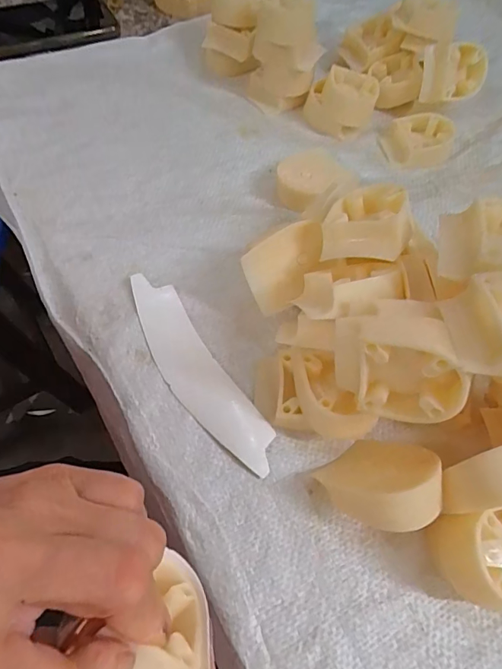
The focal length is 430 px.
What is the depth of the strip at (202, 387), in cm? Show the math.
Opposite edges: (129, 278), (268, 475)
Real span ≈ 15.6 cm
Apparent span = √((268 − 129)² + (475 − 278)²) = 241 px
Depth = focal length × real span ÷ apparent span = 430 × 15.6 ÷ 241 = 27.8 cm
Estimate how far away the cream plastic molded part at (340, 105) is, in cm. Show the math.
Opposite edges: (351, 69), (327, 134)
Real span ≈ 6.4 cm
Apparent span = √((351 − 327)² + (134 − 69)²) = 69 px
Depth = focal length × real span ÷ apparent span = 430 × 6.4 ÷ 69 = 39.9 cm
